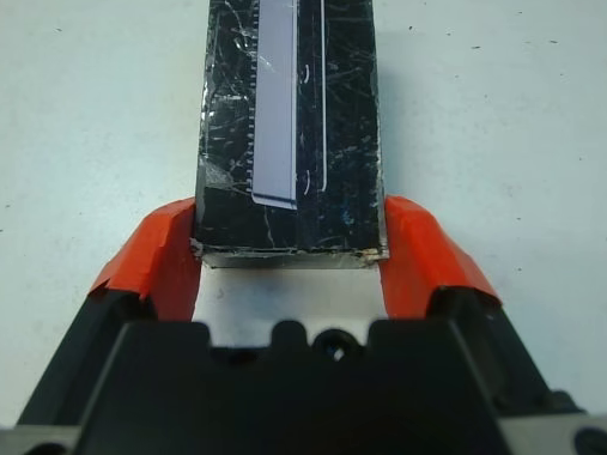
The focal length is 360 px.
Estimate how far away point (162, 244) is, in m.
0.086
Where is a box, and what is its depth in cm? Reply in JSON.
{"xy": [289, 170], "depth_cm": 10.5}
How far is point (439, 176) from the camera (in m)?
0.137
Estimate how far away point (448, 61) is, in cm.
16.1
